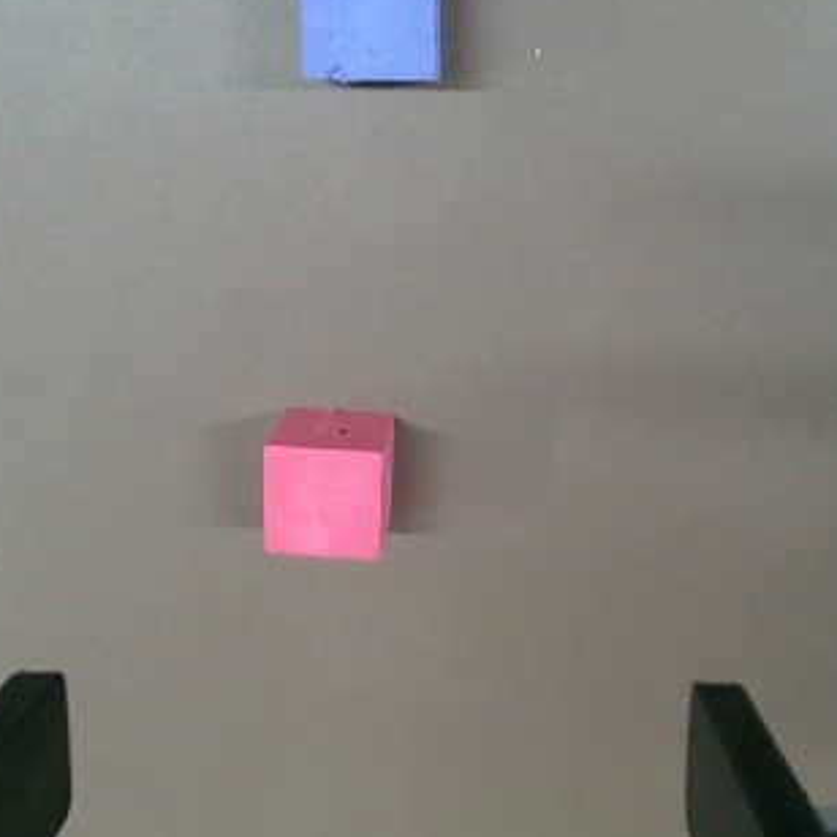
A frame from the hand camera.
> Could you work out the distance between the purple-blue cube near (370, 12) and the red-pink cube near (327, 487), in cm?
about 23.0 cm
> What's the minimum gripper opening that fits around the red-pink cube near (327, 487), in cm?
about 6.6 cm
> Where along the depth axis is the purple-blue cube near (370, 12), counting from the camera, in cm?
about 47.4 cm
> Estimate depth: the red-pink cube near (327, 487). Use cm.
about 53.1 cm
